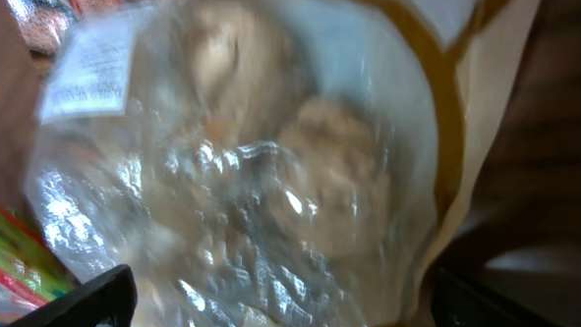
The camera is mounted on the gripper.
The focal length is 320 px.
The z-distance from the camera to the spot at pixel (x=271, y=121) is 9.8 centimetres.
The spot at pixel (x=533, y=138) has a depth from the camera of 7.4 centimetres.
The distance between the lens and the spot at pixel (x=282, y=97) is 9.6 centimetres.
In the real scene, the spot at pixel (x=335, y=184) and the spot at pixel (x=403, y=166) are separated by 1.9 centimetres, point to point.
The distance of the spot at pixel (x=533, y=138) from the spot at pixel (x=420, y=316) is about 6.4 centimetres.
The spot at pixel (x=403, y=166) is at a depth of 8.8 centimetres.
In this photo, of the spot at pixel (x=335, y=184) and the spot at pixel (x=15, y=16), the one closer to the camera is the spot at pixel (x=335, y=184).
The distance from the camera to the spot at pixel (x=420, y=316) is 10.3 centimetres.
